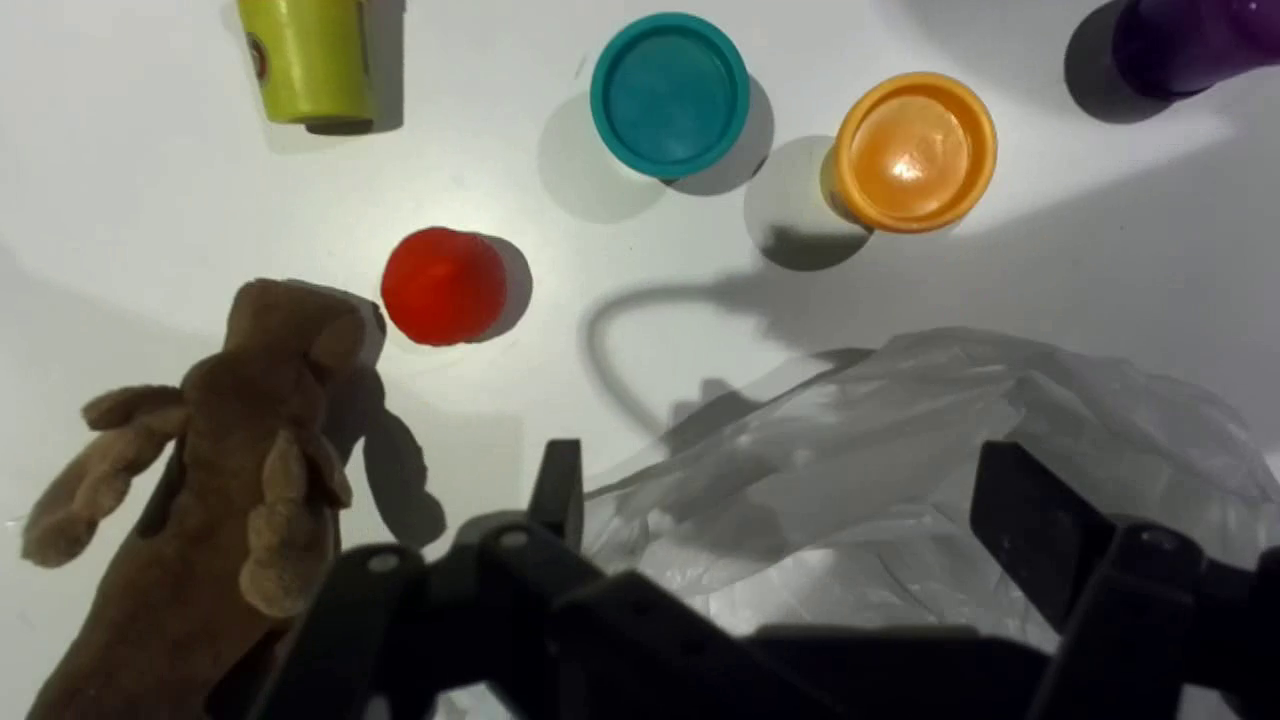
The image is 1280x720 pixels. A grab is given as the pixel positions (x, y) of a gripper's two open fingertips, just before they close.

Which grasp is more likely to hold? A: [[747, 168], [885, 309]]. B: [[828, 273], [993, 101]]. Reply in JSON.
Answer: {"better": "B", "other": "slips"}

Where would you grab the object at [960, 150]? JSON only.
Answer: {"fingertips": [[847, 72], [927, 259]]}

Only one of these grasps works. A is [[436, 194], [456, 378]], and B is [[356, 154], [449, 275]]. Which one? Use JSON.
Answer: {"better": "A", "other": "finger_hits_object"}

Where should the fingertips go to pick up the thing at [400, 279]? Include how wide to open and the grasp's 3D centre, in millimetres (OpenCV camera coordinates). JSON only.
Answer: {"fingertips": [[447, 202], [459, 369]], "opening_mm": 63, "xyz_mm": [-72, -30, 279]}

